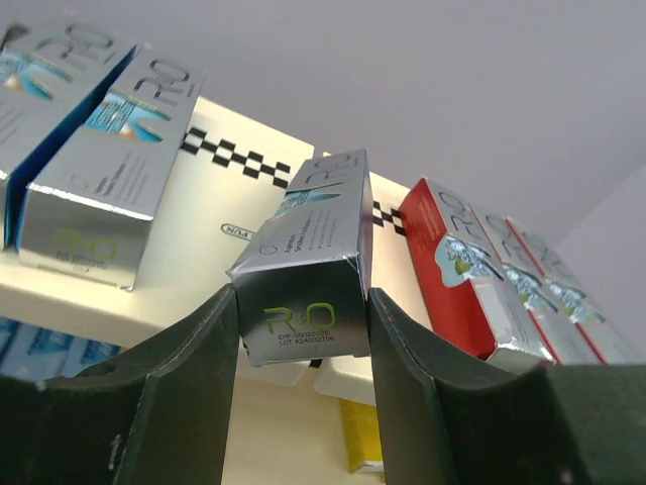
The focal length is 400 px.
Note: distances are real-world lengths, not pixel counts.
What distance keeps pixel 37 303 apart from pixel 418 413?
17.2 cm

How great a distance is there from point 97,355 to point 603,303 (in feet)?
2.724

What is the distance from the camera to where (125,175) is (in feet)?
0.596

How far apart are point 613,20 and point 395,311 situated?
0.592 meters

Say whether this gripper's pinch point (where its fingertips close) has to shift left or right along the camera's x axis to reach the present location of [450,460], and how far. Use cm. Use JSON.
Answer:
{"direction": "right", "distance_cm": 2.4}

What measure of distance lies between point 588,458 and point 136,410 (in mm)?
60

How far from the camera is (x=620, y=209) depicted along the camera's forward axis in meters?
0.740

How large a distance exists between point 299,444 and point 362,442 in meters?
0.062

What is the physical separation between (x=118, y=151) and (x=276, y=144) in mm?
178

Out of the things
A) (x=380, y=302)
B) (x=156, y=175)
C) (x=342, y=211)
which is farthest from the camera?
(x=156, y=175)

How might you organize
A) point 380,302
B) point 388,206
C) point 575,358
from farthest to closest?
point 388,206, point 575,358, point 380,302

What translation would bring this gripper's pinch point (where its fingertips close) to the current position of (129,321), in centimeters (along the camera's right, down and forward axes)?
(-8.1, 1.5, 2.7)

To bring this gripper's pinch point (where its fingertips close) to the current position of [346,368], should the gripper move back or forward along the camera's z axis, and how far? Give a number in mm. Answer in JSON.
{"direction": "forward", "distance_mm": 62}

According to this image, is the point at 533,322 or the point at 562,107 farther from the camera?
the point at 562,107

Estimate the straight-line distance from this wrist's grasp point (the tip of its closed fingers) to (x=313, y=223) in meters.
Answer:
0.031

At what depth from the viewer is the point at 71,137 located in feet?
0.603

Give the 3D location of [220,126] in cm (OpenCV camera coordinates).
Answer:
(-8.9, -10.2, 33.4)

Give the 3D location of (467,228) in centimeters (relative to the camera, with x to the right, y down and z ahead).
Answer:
(11.5, -1.5, 31.9)

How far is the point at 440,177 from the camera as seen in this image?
61.6 centimetres

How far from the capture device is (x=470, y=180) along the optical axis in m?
0.637

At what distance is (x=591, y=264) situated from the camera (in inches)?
30.33

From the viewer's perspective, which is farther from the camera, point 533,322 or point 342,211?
point 533,322

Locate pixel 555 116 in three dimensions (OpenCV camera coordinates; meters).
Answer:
(0.342, -0.194, 0.582)

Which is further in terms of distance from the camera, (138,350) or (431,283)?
(431,283)

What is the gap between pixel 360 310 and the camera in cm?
13.7

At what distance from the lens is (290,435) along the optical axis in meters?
0.383

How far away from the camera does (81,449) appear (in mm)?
53
